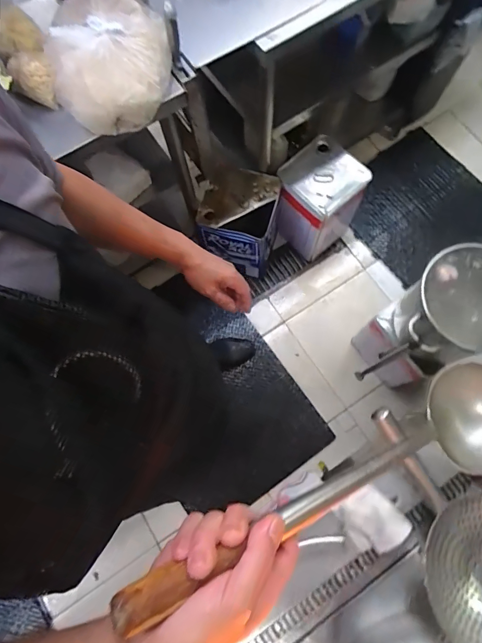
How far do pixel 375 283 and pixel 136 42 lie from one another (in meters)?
1.302

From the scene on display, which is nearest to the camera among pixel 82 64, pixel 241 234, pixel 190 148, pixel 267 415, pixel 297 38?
pixel 82 64

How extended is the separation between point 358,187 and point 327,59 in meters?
0.528

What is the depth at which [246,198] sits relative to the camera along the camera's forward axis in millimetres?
1346

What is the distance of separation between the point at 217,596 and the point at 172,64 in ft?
3.061

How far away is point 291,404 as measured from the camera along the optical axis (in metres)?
1.542

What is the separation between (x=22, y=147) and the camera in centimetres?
28.5

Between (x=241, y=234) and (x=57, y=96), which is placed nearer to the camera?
(x=57, y=96)

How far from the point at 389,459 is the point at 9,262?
40.8 centimetres

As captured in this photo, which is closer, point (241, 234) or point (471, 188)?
point (241, 234)

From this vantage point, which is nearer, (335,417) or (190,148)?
(190,148)

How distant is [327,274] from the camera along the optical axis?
67.82 inches

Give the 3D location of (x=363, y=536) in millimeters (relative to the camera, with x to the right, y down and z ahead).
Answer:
(206, 360, 647)

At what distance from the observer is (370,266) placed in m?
1.722

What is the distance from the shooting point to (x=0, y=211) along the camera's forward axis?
246mm

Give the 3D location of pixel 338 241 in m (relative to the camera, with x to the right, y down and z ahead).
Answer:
(0.452, -0.368, 1.761)

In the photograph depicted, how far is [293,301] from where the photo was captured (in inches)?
67.98

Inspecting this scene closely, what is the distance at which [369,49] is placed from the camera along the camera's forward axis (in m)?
1.288

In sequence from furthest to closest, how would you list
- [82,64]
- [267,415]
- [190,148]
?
[267,415], [190,148], [82,64]

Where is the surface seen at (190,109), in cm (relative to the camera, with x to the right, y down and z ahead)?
(-12.0, -51.4, 94.0)

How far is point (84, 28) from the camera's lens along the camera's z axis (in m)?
0.739

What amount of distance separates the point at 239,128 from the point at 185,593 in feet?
5.258

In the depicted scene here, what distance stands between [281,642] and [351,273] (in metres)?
1.372
